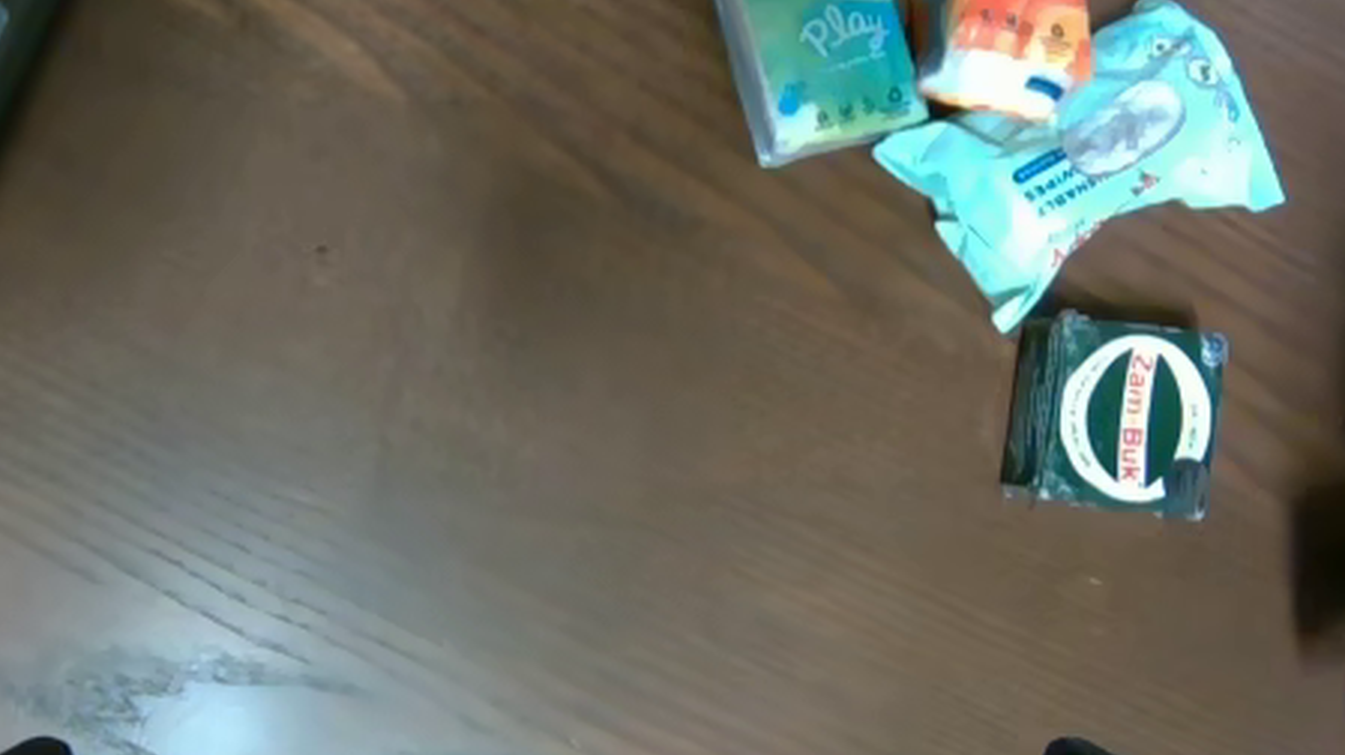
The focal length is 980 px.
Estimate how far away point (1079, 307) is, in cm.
34.4
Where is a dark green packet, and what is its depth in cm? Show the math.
Position in the image: (1115, 387)
Edge pixels: (1014, 400), (1213, 427)
Size in pixels = √((1213 - 1014)² + (427 - 400)²) = 201 px
True size ≈ 6.5 cm
Depth = focal length · true size / size in pixels = 980 · 6.5 / 201 = 31.7 cm
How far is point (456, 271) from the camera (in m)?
0.32
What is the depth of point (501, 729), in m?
0.32
